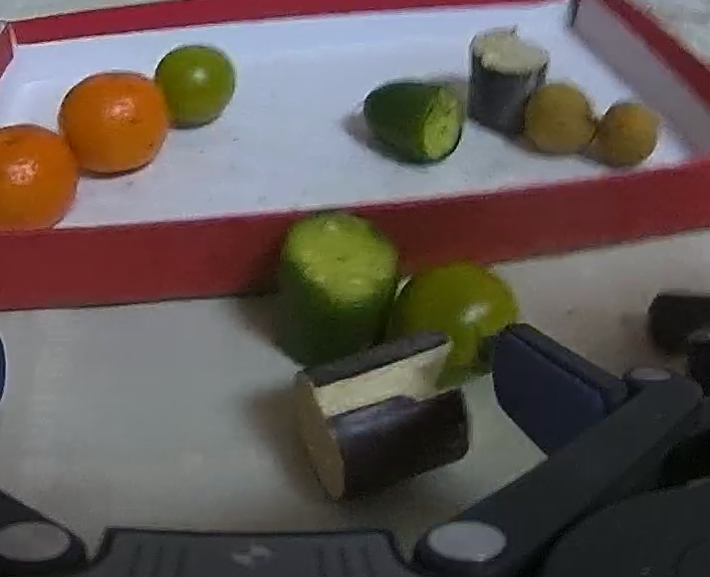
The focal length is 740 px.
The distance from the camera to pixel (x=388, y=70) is 354 millimeters.
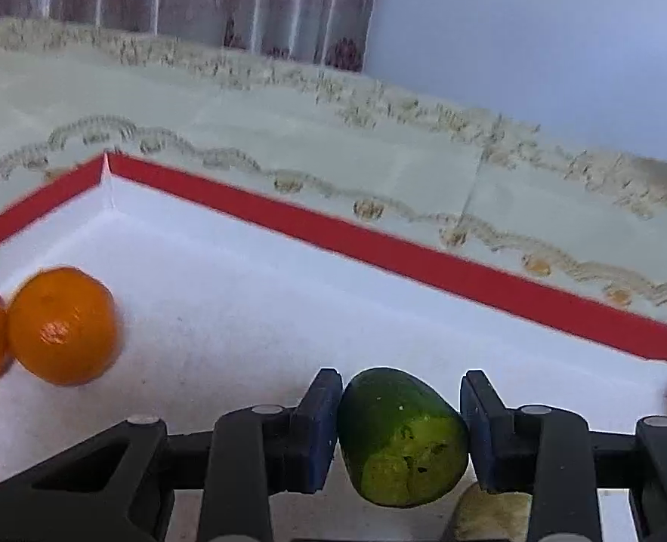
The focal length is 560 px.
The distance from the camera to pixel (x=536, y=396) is 222 millimeters.
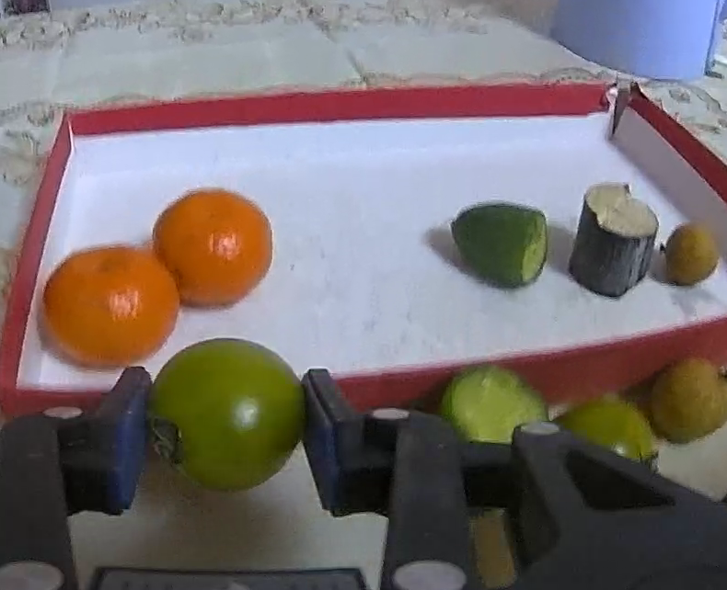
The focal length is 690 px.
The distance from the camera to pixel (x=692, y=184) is 331 millimeters.
